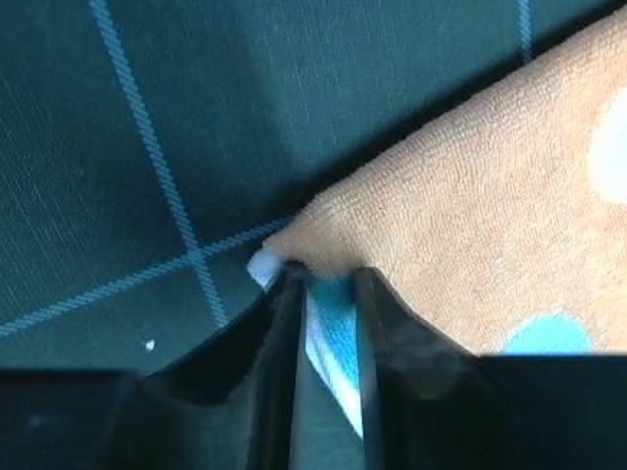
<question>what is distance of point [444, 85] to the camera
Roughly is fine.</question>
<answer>150mm.</answer>
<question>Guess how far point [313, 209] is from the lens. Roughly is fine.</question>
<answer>145mm.</answer>
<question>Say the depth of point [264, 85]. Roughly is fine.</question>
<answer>135mm.</answer>
